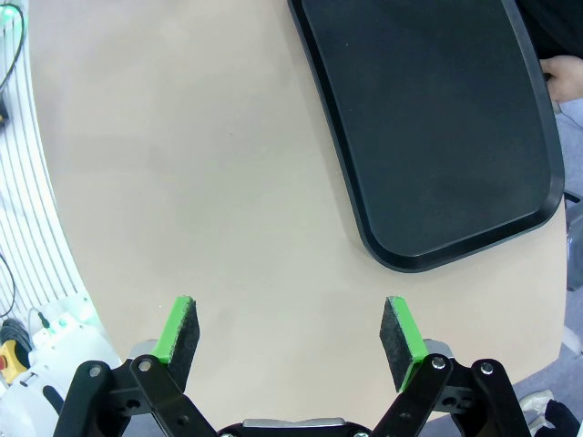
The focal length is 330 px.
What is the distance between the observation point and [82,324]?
0.493 m

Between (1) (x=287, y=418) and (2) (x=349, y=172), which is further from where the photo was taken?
(1) (x=287, y=418)

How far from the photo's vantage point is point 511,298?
0.340 m

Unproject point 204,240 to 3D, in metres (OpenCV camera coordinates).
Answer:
(-0.091, 0.016, 0.332)

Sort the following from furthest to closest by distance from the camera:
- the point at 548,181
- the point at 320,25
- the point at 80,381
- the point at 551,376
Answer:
the point at 551,376 → the point at 548,181 → the point at 320,25 → the point at 80,381

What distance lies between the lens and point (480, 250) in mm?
315

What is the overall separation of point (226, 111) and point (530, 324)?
17.99 inches

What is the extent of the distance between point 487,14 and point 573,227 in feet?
2.936

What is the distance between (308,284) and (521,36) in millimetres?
381

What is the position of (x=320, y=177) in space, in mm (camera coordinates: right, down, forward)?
(27, -47, 317)

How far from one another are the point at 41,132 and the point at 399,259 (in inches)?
17.53

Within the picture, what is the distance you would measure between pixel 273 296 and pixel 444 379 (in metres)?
0.271

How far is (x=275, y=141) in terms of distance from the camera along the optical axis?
0.311m

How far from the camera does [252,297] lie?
0.343 m

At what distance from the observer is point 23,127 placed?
17.60 inches

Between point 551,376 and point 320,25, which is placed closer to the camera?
point 320,25

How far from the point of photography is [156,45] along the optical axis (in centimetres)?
29.2

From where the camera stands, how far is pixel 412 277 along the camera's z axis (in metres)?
0.336

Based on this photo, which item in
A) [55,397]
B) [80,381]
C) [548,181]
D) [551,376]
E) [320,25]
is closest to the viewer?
[80,381]

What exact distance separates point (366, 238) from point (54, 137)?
1.234 ft

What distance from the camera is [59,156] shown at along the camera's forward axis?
0.317m

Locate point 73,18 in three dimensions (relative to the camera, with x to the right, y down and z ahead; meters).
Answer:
(-0.270, -0.255, 0.283)

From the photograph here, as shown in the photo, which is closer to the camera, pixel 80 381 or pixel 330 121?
pixel 80 381
